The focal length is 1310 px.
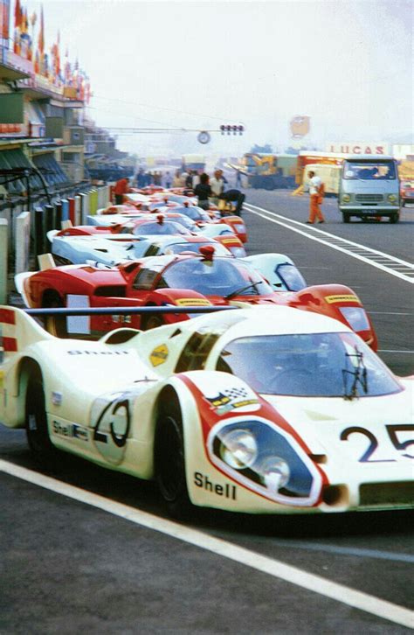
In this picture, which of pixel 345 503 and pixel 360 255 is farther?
pixel 360 255

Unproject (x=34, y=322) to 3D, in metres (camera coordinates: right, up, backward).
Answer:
(-1.20, -0.03, -9.12)

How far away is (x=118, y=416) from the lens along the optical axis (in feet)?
24.4

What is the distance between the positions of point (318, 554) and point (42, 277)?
32.9 feet

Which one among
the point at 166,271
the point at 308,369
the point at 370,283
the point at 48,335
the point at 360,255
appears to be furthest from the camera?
the point at 360,255

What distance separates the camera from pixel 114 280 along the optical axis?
15.2m

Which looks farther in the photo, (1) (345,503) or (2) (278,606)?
(1) (345,503)

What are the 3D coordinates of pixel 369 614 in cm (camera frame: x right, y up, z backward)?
(65, -118, -521)

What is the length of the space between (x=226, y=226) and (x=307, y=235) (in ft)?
43.2

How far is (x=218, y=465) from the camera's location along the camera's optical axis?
21.3 feet

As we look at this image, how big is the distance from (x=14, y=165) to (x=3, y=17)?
443 inches

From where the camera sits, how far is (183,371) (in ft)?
25.9

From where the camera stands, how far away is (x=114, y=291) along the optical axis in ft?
49.3

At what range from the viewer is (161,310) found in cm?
966

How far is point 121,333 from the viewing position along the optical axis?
30.2 ft

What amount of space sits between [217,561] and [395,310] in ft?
43.5

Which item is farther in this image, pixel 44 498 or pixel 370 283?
pixel 370 283

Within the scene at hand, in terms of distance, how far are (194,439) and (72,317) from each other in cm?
665

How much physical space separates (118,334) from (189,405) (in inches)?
98.6

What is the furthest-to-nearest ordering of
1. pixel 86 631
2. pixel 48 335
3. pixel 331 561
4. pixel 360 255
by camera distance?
pixel 360 255, pixel 48 335, pixel 331 561, pixel 86 631

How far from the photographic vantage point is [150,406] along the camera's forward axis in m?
7.14

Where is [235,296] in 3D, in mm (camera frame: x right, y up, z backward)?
(297, 224, -13711)

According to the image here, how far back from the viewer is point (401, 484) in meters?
6.47
